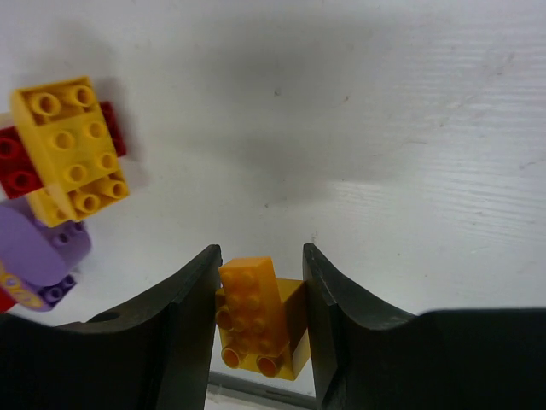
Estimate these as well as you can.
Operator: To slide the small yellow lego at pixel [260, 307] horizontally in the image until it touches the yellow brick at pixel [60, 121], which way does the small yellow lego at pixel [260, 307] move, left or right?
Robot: Left
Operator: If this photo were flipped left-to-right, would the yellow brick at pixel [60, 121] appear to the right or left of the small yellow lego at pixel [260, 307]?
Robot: Right
